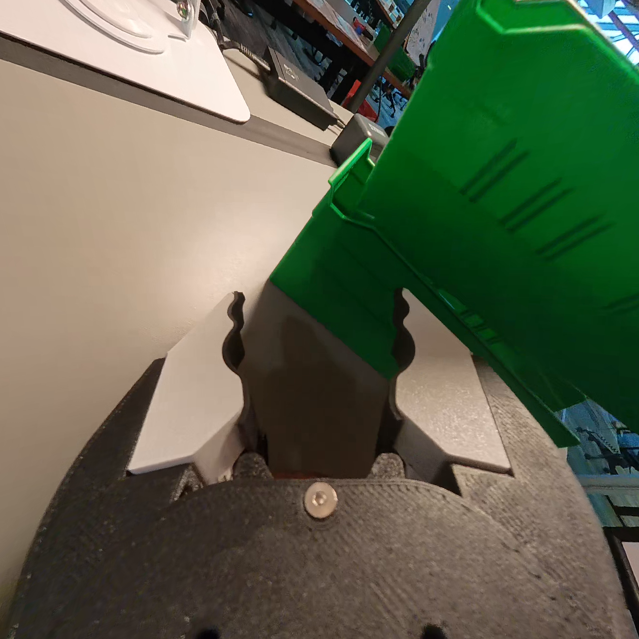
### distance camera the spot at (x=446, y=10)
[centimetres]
404.7 cm

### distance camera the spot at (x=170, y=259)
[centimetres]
17.9 cm

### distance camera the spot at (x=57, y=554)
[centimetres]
4.7 cm

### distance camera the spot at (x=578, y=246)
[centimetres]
11.4 cm

